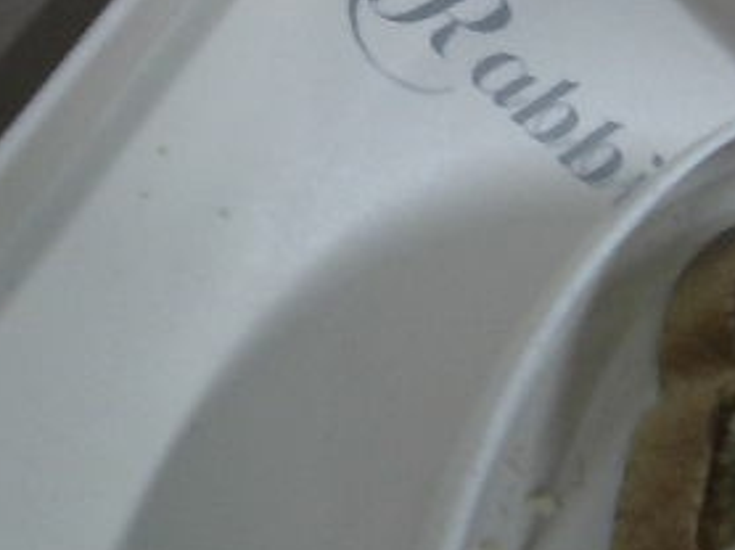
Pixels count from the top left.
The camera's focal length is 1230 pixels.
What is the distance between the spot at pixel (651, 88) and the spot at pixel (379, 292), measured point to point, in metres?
Somewhere around 0.070 m.

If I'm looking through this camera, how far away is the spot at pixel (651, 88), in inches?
Somewhere near 8.9 in.

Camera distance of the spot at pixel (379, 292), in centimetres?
Somewhere near 19.4 cm.

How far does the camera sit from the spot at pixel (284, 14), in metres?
Maybe 0.190 m.

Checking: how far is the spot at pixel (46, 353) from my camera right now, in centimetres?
Maybe 16.7 cm.

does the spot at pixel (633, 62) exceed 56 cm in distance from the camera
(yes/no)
No.

